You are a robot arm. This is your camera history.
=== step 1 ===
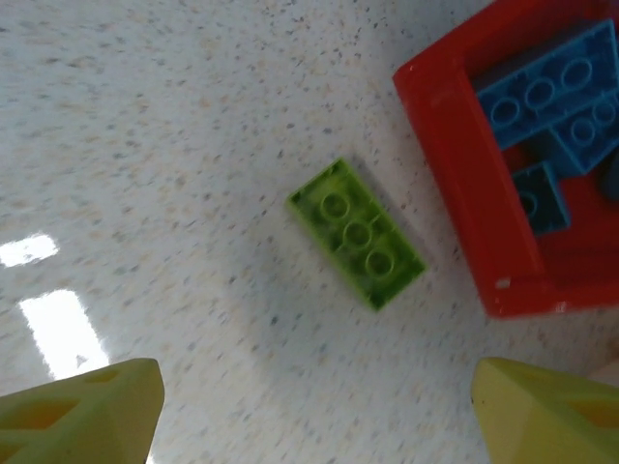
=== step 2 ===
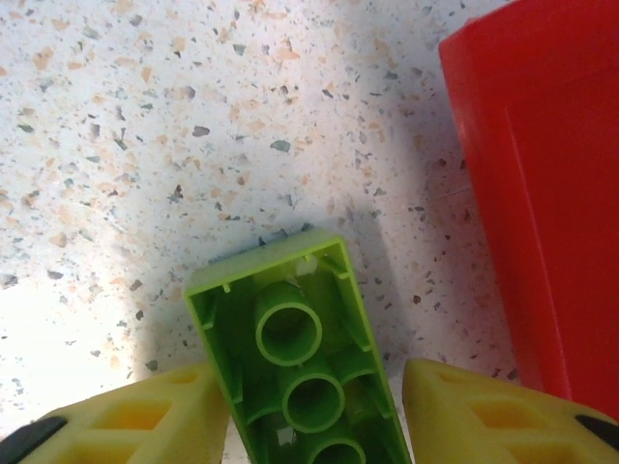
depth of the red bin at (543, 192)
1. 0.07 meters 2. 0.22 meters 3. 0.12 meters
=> 1.
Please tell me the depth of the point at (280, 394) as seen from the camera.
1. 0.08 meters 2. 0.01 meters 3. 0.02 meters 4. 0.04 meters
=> 1.
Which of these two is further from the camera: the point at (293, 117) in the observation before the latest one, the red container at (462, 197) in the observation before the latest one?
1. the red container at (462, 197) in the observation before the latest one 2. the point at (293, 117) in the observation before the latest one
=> 2.
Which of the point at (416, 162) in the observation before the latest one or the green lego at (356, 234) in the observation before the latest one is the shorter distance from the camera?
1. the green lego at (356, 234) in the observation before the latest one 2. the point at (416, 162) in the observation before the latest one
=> 1.
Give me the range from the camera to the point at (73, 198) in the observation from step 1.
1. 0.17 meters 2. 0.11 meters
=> 1.
